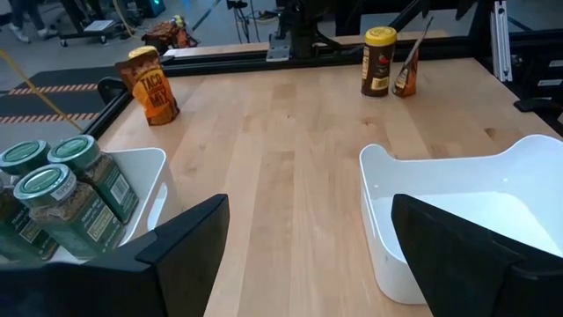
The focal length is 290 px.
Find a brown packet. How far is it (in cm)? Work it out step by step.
Position in the image: (142, 73)
Opposite edges: (135, 56), (161, 124)
Span in pixels = √((161 - 135)² + (124 - 56)²) = 73 px
Actual span ≈ 11.7 cm
Distance = focal length × actual span / span in pixels = 290 × 11.7 / 73 = 46.5 cm
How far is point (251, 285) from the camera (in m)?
0.278
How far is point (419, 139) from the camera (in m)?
0.415
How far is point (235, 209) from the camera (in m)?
0.352
